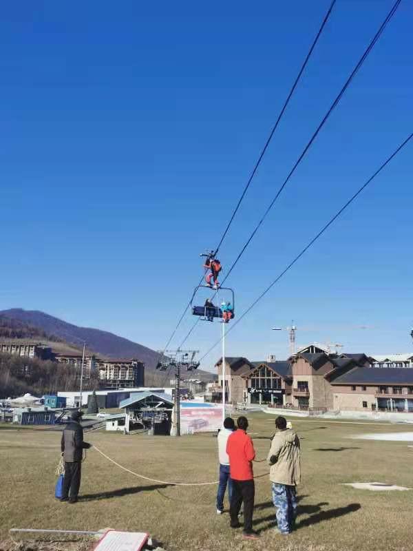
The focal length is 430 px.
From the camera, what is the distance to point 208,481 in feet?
45.9

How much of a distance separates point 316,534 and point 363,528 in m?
1.18

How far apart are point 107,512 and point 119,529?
1.40 m

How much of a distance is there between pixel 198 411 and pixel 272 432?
9.80 meters

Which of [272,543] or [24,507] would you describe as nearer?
[272,543]

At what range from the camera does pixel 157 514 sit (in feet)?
33.1

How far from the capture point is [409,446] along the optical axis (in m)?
31.2

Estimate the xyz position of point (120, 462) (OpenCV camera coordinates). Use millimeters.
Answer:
(-3555, 7753, 17781)

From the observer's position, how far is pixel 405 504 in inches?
451

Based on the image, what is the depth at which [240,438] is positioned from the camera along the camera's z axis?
31.0 ft

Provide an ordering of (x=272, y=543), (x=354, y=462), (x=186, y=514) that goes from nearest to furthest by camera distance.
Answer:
(x=272, y=543) < (x=186, y=514) < (x=354, y=462)

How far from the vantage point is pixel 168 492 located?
12344mm

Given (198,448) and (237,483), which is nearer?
(237,483)

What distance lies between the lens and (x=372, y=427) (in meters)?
59.8

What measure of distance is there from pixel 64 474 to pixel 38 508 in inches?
39.7

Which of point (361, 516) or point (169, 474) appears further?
point (169, 474)

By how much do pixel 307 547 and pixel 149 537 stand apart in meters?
3.02

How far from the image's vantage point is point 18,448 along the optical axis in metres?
22.6

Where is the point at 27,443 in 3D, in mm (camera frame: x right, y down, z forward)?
(-11317, 10619, 27156)

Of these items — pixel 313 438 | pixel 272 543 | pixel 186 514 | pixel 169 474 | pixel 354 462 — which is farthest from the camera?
pixel 313 438

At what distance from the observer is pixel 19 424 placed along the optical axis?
76.8m

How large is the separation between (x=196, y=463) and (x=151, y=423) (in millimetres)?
51970

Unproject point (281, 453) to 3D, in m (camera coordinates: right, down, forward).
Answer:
(1.59, 3.79, 9.14)
